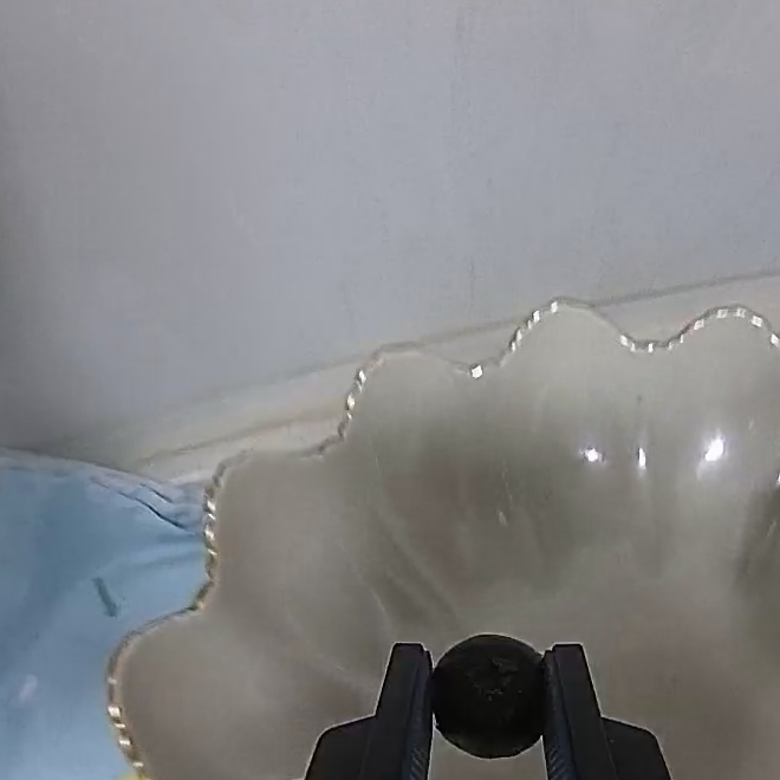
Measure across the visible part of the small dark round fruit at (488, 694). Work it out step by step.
Physical size ≈ 2.1 cm
Edge pixels: (488, 635), (488, 758)
Size in the image = 758 - 635 = 123 px
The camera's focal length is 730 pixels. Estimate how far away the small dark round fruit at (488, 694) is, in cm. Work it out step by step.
Distance = focal length * physical size / size in the image = 730 * 2.1 / 123 = 12.5 cm
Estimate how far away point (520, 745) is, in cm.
11.7
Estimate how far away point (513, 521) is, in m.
0.242
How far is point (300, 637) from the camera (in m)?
0.200
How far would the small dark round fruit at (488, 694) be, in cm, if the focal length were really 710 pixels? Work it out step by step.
Distance = focal length * physical size / size in the image = 710 * 2.1 / 123 = 12.1 cm
